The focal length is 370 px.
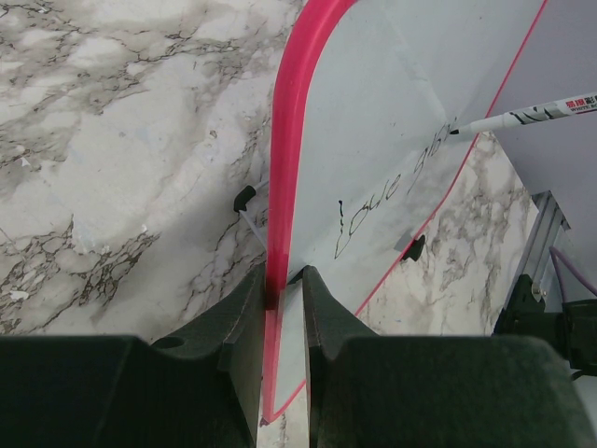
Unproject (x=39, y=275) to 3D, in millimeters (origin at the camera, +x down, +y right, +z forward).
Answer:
(30, -166, 229)

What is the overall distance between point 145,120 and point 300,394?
261mm

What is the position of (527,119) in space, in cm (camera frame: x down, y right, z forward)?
(-6.6, 13.7, 21.9)

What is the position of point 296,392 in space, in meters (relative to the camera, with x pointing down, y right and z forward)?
(0.124, -0.004, 0.277)

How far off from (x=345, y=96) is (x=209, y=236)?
0.220 metres

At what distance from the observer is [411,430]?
30 mm

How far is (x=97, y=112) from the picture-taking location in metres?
0.268

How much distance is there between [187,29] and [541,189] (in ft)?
2.222

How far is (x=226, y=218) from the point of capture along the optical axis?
1.016ft

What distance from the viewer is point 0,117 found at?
23.4 cm

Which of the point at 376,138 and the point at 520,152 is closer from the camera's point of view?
the point at 376,138

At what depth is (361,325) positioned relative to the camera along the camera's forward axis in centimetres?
8.7

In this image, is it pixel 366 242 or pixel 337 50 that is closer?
pixel 337 50

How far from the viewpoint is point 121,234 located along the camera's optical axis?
26.1 cm

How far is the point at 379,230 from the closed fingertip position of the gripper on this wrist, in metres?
0.100

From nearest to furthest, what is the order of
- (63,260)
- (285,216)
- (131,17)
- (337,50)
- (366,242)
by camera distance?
(337,50) < (285,216) < (366,242) < (63,260) < (131,17)

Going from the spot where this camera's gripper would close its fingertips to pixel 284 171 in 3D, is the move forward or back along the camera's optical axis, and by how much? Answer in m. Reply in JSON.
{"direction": "back", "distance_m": 0.054}

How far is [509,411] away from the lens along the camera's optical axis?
0.099ft

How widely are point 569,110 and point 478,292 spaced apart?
0.346 m

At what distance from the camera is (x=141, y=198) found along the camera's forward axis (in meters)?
0.274

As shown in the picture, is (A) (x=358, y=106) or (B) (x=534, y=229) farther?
(B) (x=534, y=229)

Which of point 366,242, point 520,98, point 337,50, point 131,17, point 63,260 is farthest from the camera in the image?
point 520,98

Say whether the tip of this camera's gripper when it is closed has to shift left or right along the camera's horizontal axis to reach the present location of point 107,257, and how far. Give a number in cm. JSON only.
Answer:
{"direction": "left", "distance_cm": 12.8}

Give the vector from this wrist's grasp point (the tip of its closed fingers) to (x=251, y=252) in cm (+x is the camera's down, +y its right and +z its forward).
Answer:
(0.2, -3.7, 16.8)

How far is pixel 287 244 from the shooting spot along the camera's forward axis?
0.119 m

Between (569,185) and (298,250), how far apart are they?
722 mm

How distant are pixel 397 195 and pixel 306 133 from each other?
0.457 feet
